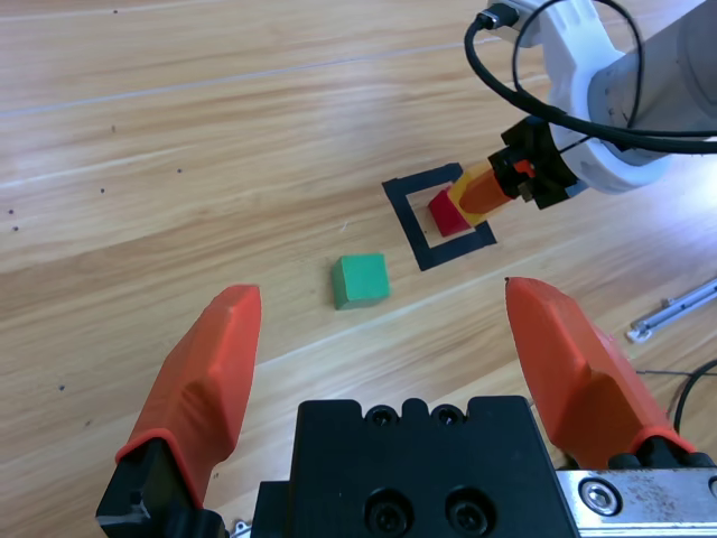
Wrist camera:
<question>Give me the width of the green cube at pixel (361, 281), please.</question>
<answer>2.2 inches</answer>
<question>The green cube at pixel (361, 281) to the thin metal bar at pixel (671, 312), how far?</question>
<answer>15.2 inches</answer>
<question>Which is closest to the camera between the green cube at pixel (361, 281) and the thin metal bar at pixel (671, 312)?</question>
<answer>the green cube</answer>
